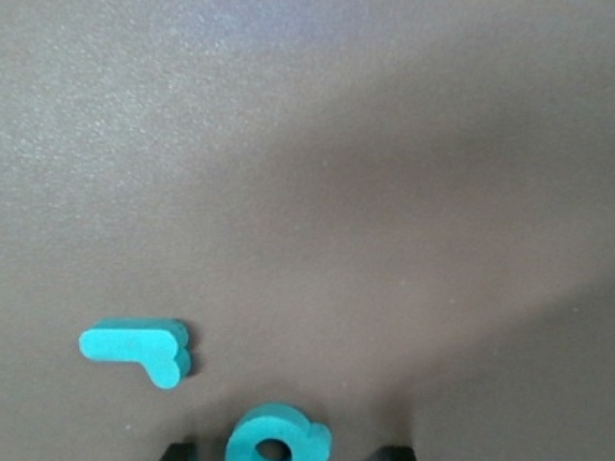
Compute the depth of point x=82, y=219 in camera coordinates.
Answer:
Estimated at 14.5 cm.
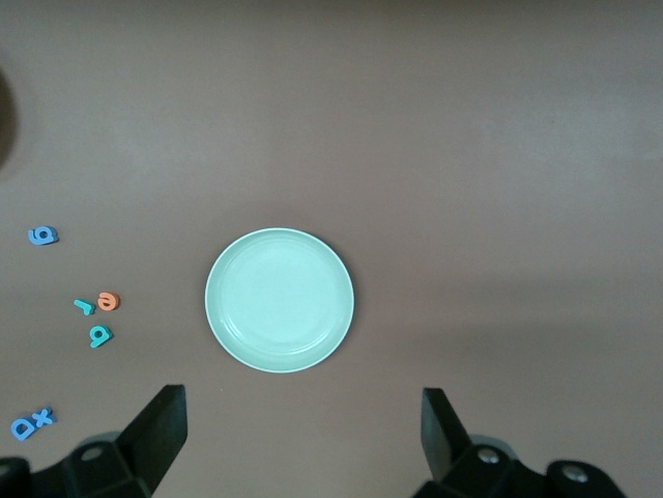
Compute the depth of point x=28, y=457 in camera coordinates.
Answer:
Estimated at 59.9 cm.
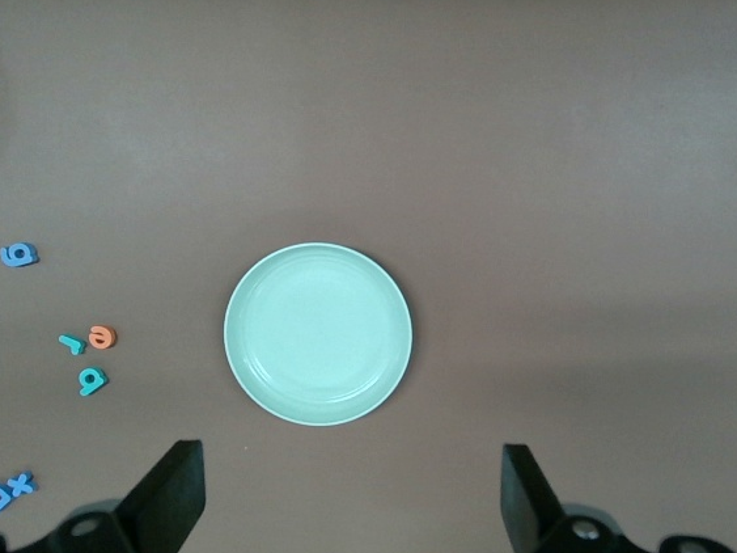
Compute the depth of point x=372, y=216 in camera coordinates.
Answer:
Estimated at 54.5 cm.
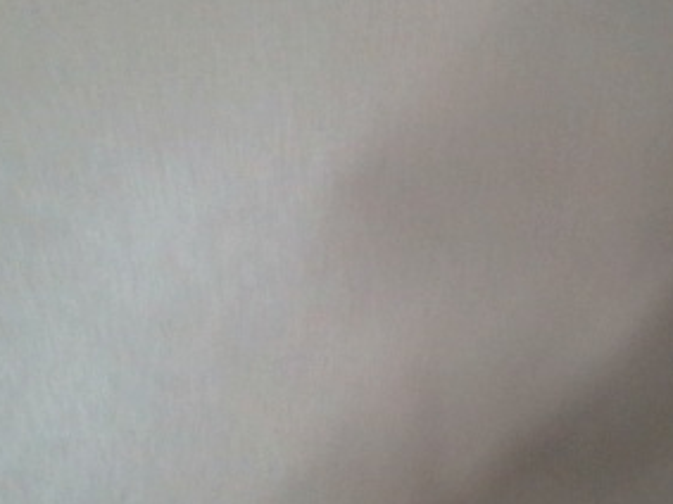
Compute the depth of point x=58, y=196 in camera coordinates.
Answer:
Estimated at 19.3 cm.
